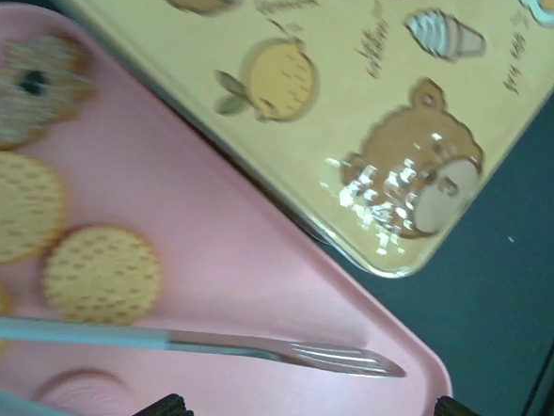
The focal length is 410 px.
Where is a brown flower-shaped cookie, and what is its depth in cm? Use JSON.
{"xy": [41, 88], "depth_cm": 17.5}
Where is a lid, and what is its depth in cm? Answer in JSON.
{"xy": [366, 74], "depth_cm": 16.3}
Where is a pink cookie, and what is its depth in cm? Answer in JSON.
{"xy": [88, 394], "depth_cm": 18.3}
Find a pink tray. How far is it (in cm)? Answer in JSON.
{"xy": [252, 283], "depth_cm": 20.7}
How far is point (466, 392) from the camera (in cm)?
24.4
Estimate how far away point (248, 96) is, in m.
0.146
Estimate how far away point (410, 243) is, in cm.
16.4
